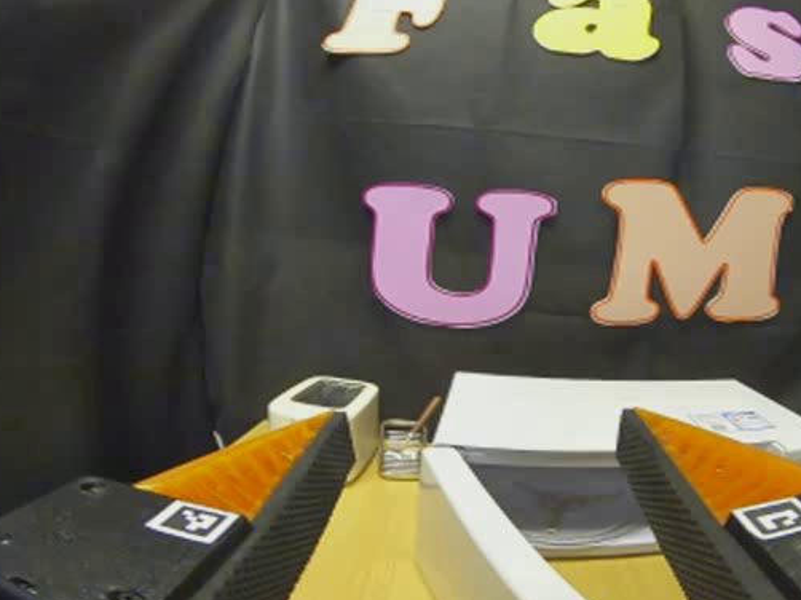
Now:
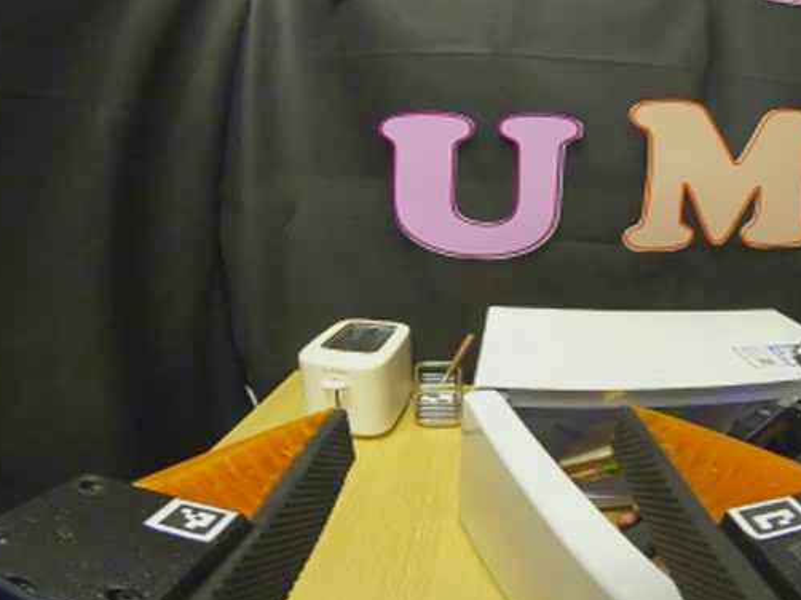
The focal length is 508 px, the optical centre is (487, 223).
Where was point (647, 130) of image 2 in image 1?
[618, 208]
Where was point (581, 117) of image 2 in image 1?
[556, 194]
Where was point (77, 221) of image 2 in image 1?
[67, 256]
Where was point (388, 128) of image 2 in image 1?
[371, 197]
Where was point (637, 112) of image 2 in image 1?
[610, 191]
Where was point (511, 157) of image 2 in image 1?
[486, 231]
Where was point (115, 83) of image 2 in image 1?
[115, 127]
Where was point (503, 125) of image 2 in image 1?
[481, 200]
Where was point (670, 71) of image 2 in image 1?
[646, 149]
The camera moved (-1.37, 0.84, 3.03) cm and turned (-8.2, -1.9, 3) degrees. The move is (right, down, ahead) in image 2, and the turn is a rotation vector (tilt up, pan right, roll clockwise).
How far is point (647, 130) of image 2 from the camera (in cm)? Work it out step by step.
In image 1: (618, 208)
Lens distortion: too large to triangulate
Depth: about 77.2 cm
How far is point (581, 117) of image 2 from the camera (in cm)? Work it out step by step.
In image 1: (556, 194)
Lens distortion: too large to triangulate
Depth: about 77.7 cm
